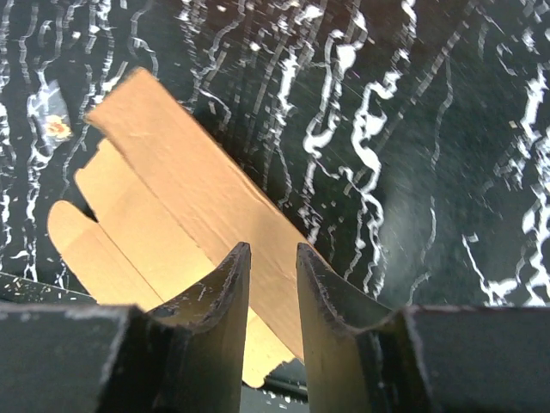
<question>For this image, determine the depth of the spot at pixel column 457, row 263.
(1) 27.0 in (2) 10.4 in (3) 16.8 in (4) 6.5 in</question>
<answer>(2)</answer>
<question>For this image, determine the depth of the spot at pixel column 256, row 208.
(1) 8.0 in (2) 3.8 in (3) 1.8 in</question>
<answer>(1)</answer>
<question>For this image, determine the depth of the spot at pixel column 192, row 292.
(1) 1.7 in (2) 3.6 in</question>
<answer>(2)</answer>
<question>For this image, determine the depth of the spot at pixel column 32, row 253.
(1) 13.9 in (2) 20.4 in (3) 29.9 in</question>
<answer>(1)</answer>
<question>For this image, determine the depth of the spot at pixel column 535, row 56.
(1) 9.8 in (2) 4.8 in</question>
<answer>(1)</answer>
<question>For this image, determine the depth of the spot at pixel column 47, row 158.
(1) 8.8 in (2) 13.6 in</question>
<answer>(2)</answer>
